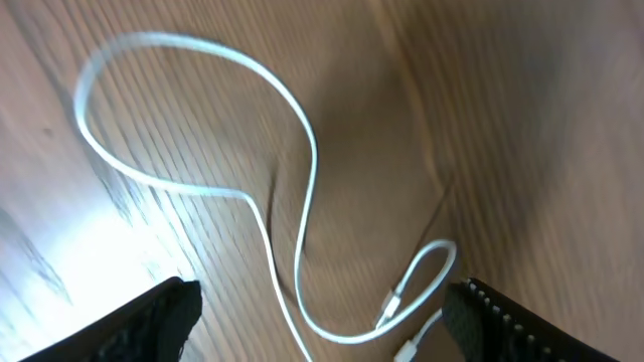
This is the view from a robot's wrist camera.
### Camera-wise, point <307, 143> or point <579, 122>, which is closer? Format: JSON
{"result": "point <307, 143>"}

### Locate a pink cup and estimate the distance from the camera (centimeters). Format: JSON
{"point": null, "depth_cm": null}

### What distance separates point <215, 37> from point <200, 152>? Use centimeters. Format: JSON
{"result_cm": 6.9}

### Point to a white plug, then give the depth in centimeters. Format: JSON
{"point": [393, 300], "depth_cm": 23.4}

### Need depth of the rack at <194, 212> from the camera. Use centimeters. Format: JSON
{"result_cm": null}

